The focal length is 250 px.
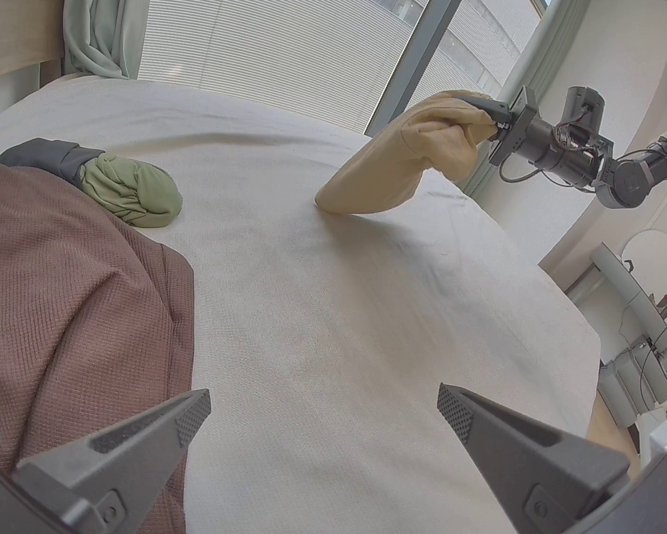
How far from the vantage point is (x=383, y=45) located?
3.410ft

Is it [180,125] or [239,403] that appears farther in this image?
[180,125]

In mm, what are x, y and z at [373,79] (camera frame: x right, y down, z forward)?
(237, -1051, 1172)

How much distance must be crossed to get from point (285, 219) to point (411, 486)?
33.1 cm

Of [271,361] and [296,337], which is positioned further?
[296,337]

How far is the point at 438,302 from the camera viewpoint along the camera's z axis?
35.2cm

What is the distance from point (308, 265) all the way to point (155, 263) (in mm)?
166

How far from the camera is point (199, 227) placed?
25.8cm

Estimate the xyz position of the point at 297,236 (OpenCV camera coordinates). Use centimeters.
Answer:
(-4.8, -4.0, 32.0)

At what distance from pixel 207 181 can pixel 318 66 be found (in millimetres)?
1113

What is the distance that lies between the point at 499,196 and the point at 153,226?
2.204 metres

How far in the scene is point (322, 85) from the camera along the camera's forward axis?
1096mm

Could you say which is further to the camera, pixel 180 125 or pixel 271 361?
pixel 180 125

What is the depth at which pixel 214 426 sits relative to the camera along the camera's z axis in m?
0.138

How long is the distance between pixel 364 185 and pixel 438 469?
338 mm

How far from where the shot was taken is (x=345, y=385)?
20.2 centimetres

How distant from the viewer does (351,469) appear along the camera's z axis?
0.149 meters

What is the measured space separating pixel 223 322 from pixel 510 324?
1.571 ft

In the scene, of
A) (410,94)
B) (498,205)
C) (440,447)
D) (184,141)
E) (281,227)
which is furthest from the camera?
(498,205)

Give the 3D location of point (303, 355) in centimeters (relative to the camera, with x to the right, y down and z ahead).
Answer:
(-2.6, 7.7, 20.7)

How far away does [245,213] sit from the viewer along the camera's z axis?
1.016 ft

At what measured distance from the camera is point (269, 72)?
0.945 m

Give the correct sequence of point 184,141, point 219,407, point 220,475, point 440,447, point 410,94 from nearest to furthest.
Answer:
1. point 220,475
2. point 219,407
3. point 440,447
4. point 184,141
5. point 410,94
